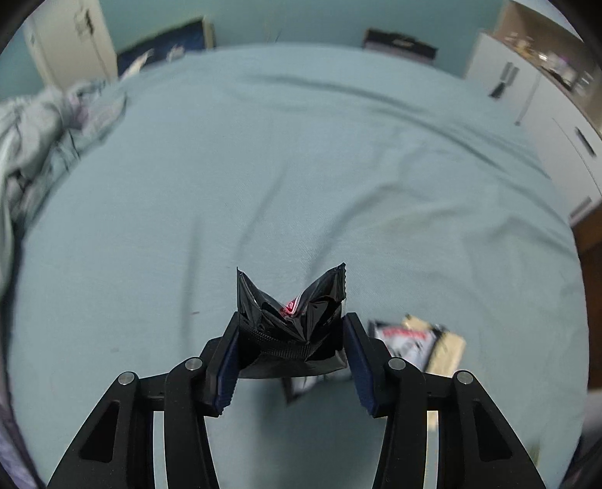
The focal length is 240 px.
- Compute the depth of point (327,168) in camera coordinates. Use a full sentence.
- The picture puts point (327,168) at a depth of 278 millimetres.
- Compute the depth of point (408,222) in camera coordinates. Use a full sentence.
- The picture puts point (408,222) at a depth of 251 millimetres.
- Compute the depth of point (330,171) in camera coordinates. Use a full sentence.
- The picture puts point (330,171) at a depth of 277 millimetres.
